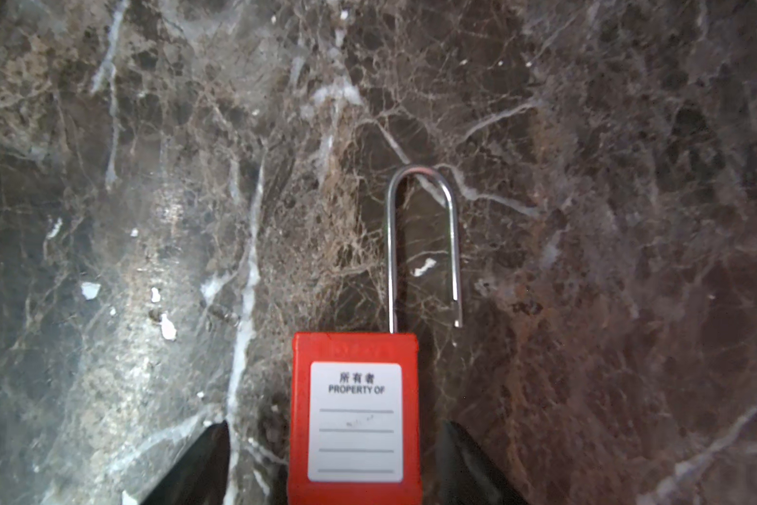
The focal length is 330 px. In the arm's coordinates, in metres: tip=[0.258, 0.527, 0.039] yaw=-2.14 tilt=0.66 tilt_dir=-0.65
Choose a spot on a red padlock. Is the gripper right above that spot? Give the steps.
Red padlock: pixel (355, 423)
Where the gripper would land: (326, 439)
Offset right in the image ≈ 0.009 m
Offset up in the image ≈ 0.003 m
Image right, in the arm's axes = (cos(yaw), sin(yaw)) = (cos(-2.14), sin(-2.14)) = (-0.539, -0.842)
Image up, in the arm's axes = (-sin(yaw), cos(yaw)) = (0.842, -0.539)
Move = offset right * image right + offset up * image up = 0.009 * (-0.539, -0.842) + 0.003 * (0.842, -0.539) = (-0.002, -0.009) m
Goal = tip + move = (0.258, 0.527) + (-0.002, -0.009) = (0.256, 0.518) m
Length of the move = sqrt((-0.002)^2 + (-0.009)^2) = 0.009 m
Lined up (within 0.02 m)? 0.009 < 0.02, so yes
